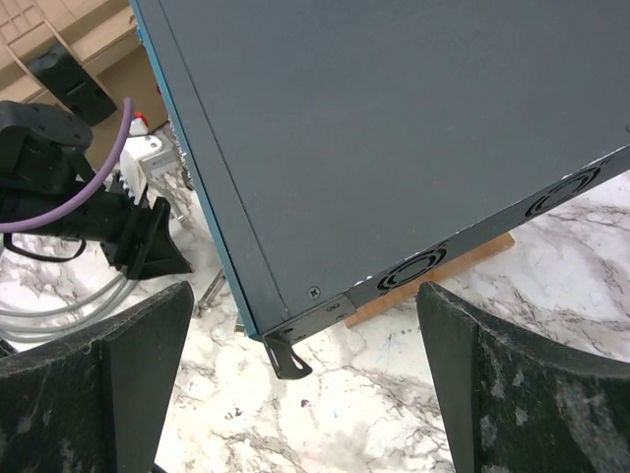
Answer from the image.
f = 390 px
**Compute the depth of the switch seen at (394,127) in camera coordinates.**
around 19.0cm

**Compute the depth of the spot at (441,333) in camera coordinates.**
around 11.9cm

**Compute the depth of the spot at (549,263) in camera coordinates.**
around 44.3cm

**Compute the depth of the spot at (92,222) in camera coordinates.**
around 38.9cm

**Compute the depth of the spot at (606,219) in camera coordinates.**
around 45.1cm

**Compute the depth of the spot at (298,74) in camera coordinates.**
around 21.7cm

